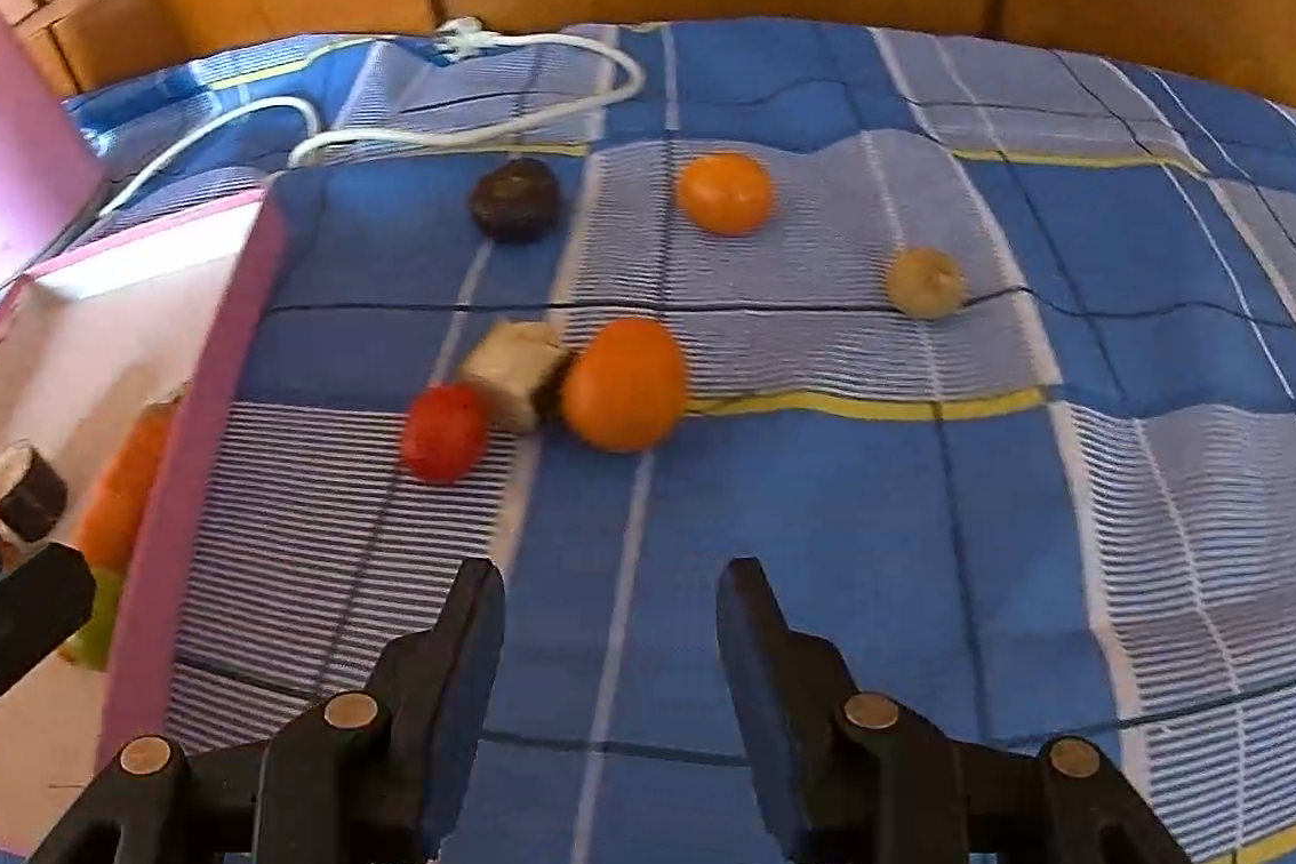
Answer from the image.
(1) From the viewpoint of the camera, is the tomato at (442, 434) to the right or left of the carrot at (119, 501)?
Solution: right
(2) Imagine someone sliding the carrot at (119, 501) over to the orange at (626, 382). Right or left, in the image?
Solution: right
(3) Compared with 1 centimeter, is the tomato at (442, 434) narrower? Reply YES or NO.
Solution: NO
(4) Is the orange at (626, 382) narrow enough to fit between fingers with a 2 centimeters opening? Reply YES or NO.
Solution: NO
